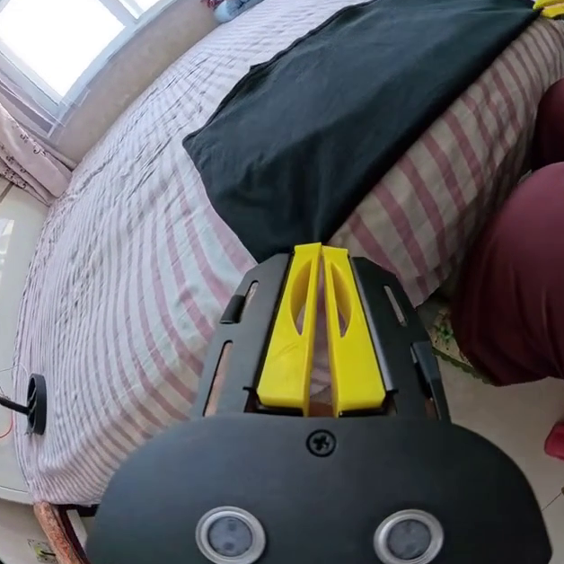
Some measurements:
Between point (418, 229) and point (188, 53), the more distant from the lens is point (188, 53).
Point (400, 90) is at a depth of 27.3 centimetres.
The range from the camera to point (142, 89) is 202.9 centimetres.
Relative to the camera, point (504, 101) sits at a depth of 23.9 centimetres.
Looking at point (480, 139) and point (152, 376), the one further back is point (152, 376).
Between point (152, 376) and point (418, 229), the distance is 47.2 centimetres.
